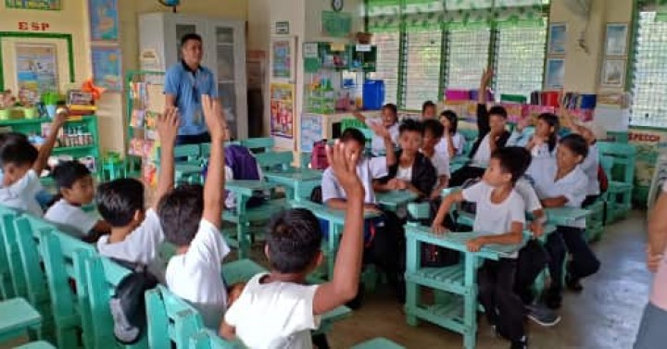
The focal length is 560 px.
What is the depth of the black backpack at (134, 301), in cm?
176.0
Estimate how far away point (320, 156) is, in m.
4.98
